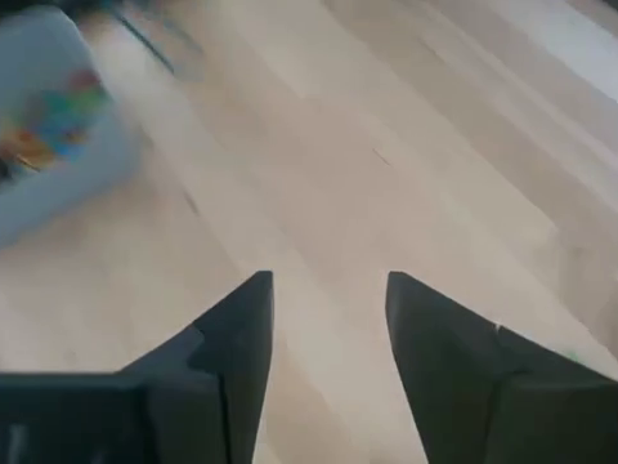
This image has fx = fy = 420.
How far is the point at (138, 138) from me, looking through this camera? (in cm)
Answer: 39.6 cm
